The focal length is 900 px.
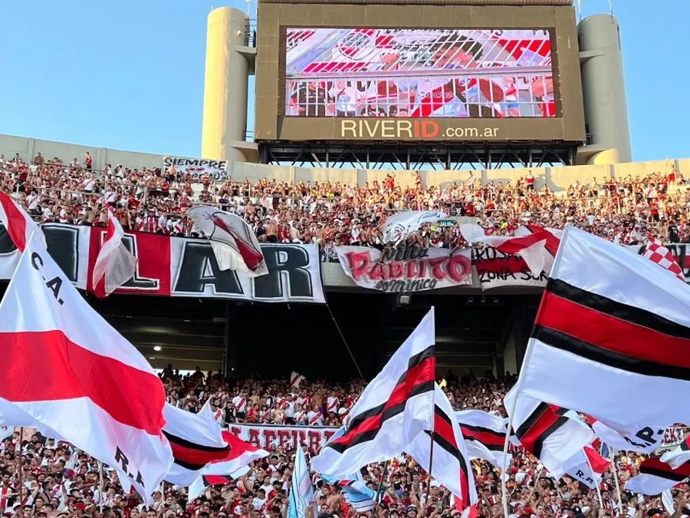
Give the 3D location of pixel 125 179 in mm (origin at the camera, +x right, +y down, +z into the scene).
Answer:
(-7844, -2849, 32207)

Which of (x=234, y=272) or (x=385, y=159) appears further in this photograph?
(x=385, y=159)

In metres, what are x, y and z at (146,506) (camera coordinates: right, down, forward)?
(-2.42, 3.03, 11.02)

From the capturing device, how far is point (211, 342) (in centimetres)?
3559

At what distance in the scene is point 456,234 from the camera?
26404 mm

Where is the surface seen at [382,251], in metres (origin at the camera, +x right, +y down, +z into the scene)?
(1.09, -0.22, 25.76)

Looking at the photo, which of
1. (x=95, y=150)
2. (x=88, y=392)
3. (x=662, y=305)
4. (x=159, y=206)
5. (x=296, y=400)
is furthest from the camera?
(x=95, y=150)

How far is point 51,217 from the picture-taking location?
82.7 feet

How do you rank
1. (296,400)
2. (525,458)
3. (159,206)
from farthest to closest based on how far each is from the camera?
(159,206)
(296,400)
(525,458)

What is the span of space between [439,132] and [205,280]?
53.6 feet

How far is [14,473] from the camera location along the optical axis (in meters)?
16.0

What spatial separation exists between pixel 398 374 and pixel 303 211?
21318mm

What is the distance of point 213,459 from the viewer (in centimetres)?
1089

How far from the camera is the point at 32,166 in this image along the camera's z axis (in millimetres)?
33002

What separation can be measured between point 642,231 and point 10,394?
23914mm

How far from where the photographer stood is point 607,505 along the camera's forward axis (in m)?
15.4

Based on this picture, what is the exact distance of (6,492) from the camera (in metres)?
14.7

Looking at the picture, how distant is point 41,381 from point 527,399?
19.4ft

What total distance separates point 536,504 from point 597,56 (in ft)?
99.1

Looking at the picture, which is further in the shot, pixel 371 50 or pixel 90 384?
pixel 371 50

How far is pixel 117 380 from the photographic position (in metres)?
7.92

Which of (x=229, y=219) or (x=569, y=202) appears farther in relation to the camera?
(x=569, y=202)

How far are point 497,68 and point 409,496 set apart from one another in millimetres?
26622
